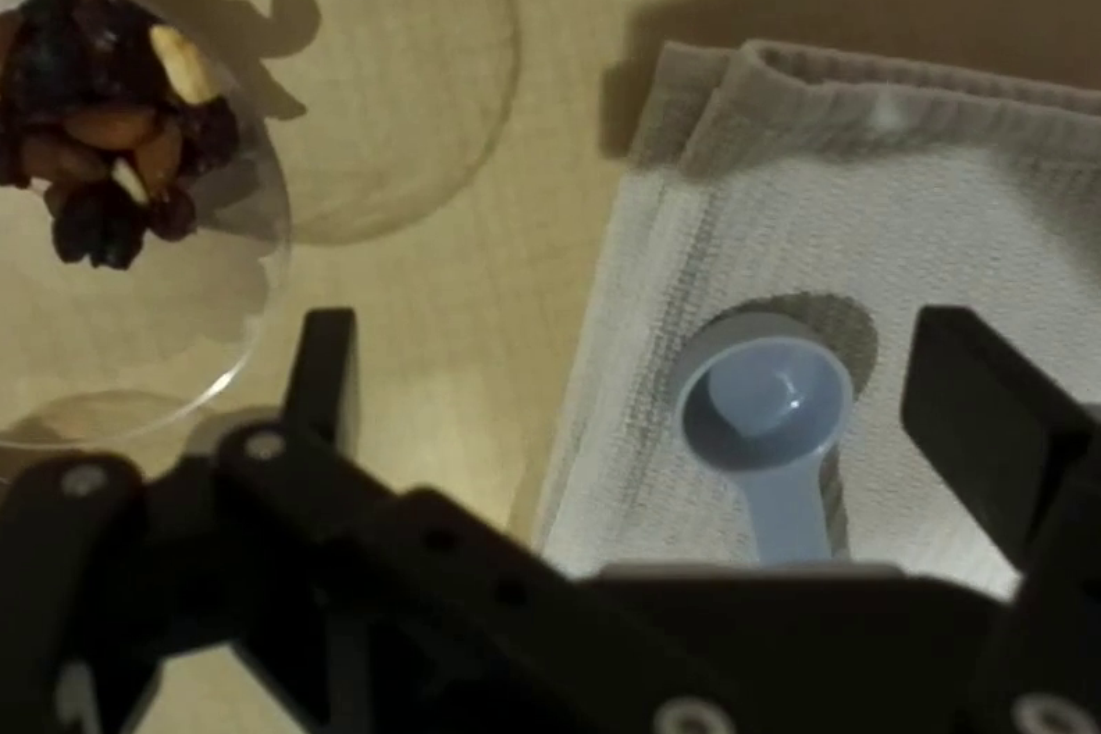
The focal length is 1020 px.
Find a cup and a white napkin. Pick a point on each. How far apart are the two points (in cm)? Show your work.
Cup: at (759, 382), depth ≈ 25.2 cm
White napkin: at (859, 188), depth ≈ 23.7 cm
Gap in the image plane ≈ 5.1 cm
Depth gap = 25.2 − 23.7 = 1.5 cm
Total distance = √(gap in the image plane² + depth gap²) = √(5.1² + 1.5²) = 5.3 cm
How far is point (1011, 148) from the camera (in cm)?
23.7
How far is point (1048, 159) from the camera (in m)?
0.24
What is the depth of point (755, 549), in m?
0.27
